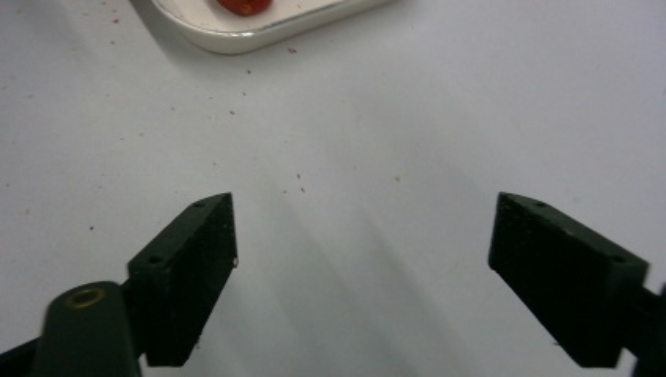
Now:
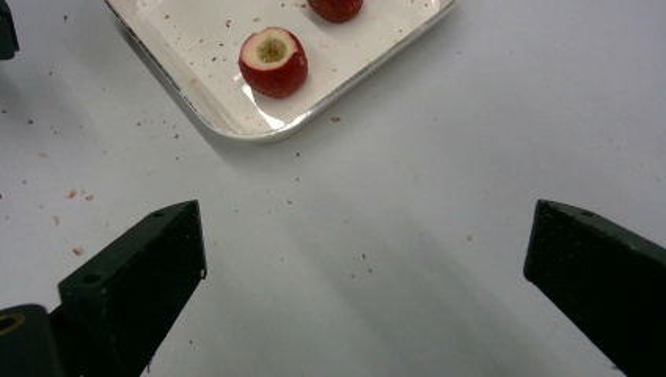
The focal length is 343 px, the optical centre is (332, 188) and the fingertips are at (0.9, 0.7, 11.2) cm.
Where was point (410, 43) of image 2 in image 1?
[372, 6]
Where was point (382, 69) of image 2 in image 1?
[343, 20]
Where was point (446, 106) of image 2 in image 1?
[395, 67]
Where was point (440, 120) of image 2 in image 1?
[388, 76]
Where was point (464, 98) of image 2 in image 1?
[410, 64]
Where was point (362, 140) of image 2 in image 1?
[314, 75]
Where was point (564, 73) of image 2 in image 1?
[492, 68]
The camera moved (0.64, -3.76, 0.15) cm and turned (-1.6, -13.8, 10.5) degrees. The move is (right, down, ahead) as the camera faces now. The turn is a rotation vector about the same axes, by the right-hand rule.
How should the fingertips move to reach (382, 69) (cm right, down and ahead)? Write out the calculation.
Same point in image 1: (343, 20)
Lens distortion: small
Corrected for the turn = (343, 20) rotated by (1.6, 13.8, -10.5) degrees = (395, -4)
Disparity in y = -4 - 69 = -73 px
Pixels from centre = -4 - 188 = -192 px
Depth = (focal length * move down - pixels from centre * move ahead) / disparity = (343 * (-3.76) - (-192) * 0.15) / (-73) = (-1289.68 - (-28.8)) / (-73) = -1260.88 / (-73) = 17.3 cm
Right of the camera = (x - centre x) * depth / focal length = (382 - 332) * 17.3 / 343 = 2.5 cm
Down from the camera = (y - centre y) * depth / focal length = (69 - 188) * 17.3 / 343 = -6.0 cm
From the fingertips = (right, down, depth) - fingertips = (2.5, -6.0, 17.3) - (0.9, 0.7, 11.2) = (1.6, -6.7, 6.1) cm
Would the fingertips close on that exact spot? no
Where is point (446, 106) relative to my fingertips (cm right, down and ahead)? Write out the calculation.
Same point in image 1: (395, 67)
Lens distortion: small
Corrected for the turn = (395, 67) rotated by (1.6, 13.8, -10.5) degrees = (460, 29)
Disparity in y = 29 - 106 = -77 px
Pixels from centre = 29 - 188 = -159 px
Depth = (focal length * move down - pixels from centre * move ahead) / disparity = (343 * (-3.76) - (-159) * 0.15) / (-77) = (-1289.68 - (-23.85)) / (-77) = -1265.83 / (-77) = 16.4 cm
Right of the camera = (x - centre x) * depth / focal length = (446 - 332) * 16.4 / 343 = 5.5 cm
Down from the camera = (y - centre y) * depth / focal length = (106 - 188) * 16.4 / 343 = -3.9 cm
From the fingertips = (right, down, depth) - fingertips = (5.5, -3.9, 16.4) - (0.9, 0.7, 11.2) = (4.6, -4.6, 5.2) cm
Would the fingertips close on that exact spot? no
